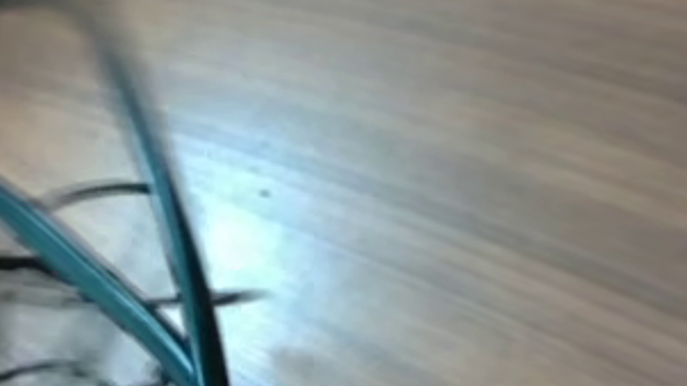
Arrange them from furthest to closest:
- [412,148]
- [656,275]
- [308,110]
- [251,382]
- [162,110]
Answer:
[162,110] > [308,110] > [412,148] > [251,382] > [656,275]

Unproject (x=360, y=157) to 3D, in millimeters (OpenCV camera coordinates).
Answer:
(11, -26, 551)

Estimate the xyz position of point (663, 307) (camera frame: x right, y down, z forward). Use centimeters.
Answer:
(18.0, 6.5, 45.6)

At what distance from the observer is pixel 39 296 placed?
0.57m

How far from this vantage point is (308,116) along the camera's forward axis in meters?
0.58

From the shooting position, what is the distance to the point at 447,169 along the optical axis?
0.53 meters

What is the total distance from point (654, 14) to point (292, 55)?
264 mm

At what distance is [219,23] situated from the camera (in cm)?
64.9

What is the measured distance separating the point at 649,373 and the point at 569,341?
0.142 ft

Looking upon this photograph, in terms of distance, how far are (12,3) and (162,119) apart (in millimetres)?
278

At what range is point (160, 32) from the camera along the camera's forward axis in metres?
0.67

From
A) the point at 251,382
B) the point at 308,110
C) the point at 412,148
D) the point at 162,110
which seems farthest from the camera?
the point at 162,110

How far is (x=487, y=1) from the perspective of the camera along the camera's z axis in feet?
1.91

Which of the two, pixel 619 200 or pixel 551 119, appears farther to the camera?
pixel 551 119

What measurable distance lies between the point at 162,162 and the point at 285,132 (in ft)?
0.35

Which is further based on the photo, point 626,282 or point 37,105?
point 37,105

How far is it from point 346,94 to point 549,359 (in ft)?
0.80

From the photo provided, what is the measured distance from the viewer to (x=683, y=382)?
43.6cm

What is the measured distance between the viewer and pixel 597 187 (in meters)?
0.50

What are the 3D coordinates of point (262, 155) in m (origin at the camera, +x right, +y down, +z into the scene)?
(-0.064, -0.030, 0.574)

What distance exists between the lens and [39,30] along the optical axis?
0.72 metres

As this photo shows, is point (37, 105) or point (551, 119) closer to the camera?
point (551, 119)

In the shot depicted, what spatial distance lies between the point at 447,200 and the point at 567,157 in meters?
0.08
